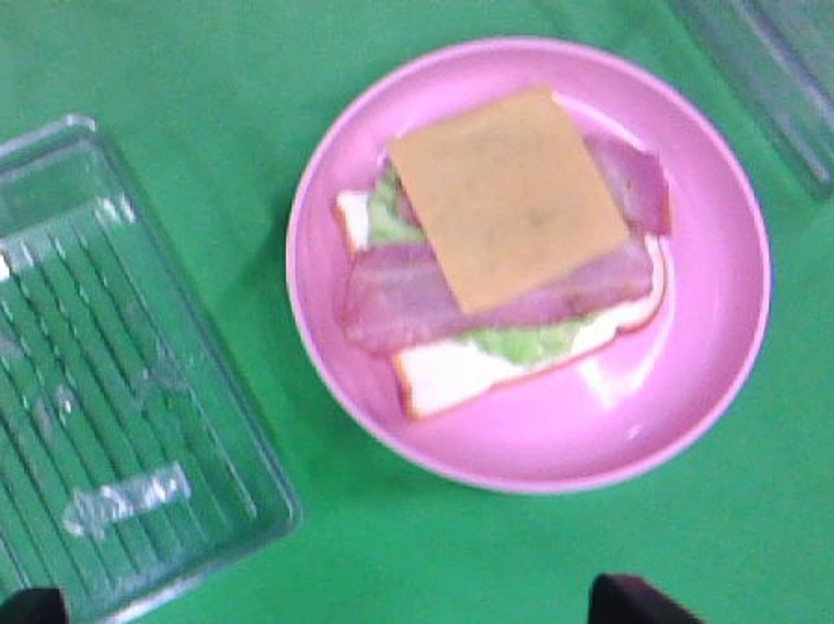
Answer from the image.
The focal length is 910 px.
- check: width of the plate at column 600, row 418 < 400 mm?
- Yes
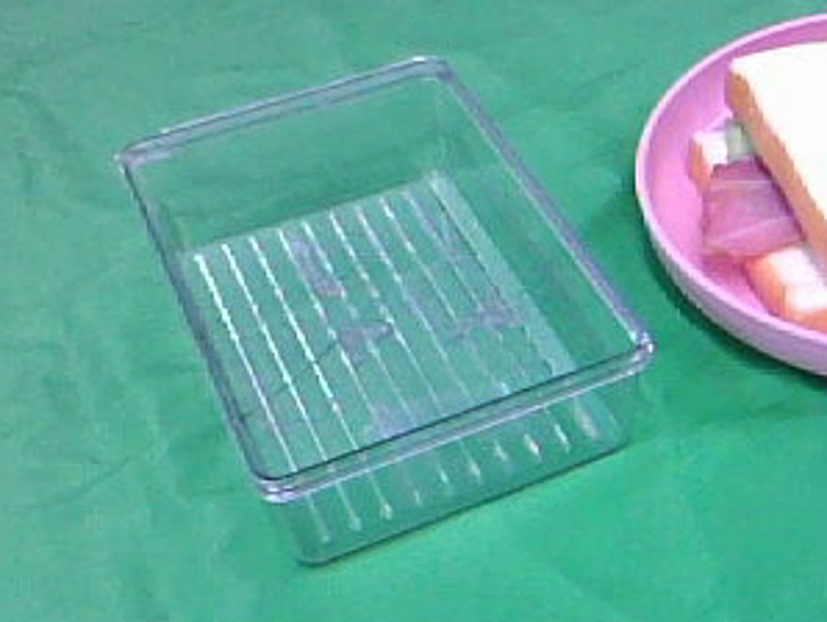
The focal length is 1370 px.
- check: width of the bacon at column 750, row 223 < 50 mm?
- Yes
